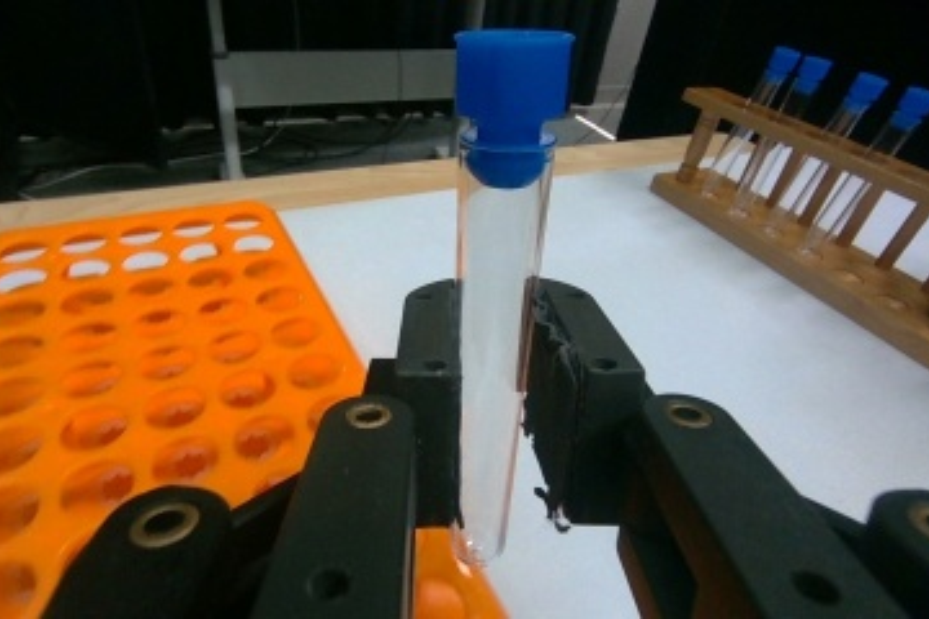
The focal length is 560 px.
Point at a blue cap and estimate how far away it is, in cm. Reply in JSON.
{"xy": [512, 60], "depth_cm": 6.0}
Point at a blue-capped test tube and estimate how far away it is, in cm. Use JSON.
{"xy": [785, 58], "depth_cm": 36.8}
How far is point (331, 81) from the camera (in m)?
1.653
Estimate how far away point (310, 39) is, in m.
1.776
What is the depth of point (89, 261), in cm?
23.5
